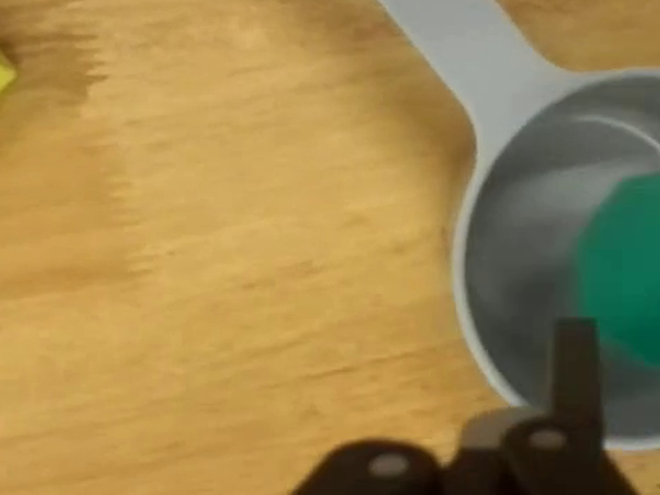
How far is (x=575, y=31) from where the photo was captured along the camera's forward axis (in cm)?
26.7

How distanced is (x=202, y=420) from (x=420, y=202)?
0.265 ft

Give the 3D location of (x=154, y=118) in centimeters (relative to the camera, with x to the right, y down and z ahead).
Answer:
(-4.2, -3.2, 27.0)

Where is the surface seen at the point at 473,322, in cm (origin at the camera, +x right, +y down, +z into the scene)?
(3.1, 1.7, 22.6)

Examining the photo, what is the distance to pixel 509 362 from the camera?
0.237 m

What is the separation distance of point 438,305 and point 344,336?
2.6 centimetres

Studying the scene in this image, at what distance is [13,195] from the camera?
27.2cm

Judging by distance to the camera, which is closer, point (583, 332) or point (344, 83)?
point (583, 332)

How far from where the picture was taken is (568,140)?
0.267 m

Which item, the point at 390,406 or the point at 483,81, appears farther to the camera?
the point at 390,406

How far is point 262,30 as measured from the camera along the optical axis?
266 mm

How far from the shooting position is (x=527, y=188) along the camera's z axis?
0.885 ft

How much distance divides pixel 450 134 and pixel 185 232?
0.072 metres

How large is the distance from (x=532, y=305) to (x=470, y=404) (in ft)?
0.114

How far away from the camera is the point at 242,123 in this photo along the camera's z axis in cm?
27.0

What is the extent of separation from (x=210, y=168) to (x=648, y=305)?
116mm

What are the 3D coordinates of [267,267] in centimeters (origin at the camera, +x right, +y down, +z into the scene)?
(-1.5, 0.5, 27.6)

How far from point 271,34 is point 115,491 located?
125mm

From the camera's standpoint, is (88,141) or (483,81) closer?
(483,81)

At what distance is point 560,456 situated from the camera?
117mm

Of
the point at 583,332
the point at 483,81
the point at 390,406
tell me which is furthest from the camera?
the point at 390,406

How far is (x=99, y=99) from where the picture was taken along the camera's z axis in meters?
0.269

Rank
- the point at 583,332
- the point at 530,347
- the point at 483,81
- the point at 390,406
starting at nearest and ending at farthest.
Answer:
the point at 583,332
the point at 483,81
the point at 530,347
the point at 390,406
